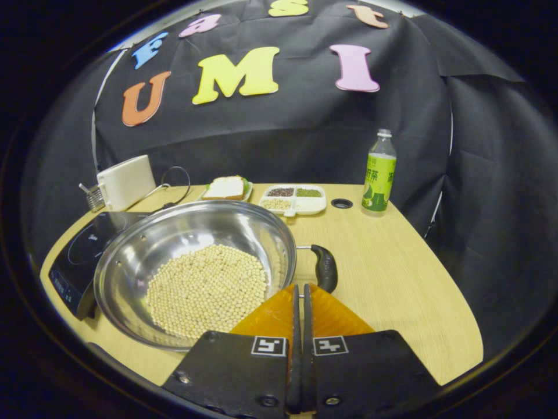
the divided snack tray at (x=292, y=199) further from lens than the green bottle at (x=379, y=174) yep
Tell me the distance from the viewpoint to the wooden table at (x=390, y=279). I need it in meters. 0.213 meters
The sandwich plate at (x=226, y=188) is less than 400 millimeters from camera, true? nope
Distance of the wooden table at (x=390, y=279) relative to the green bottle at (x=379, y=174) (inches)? 9.2 inches
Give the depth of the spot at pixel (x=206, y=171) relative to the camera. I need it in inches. 29.2 inches
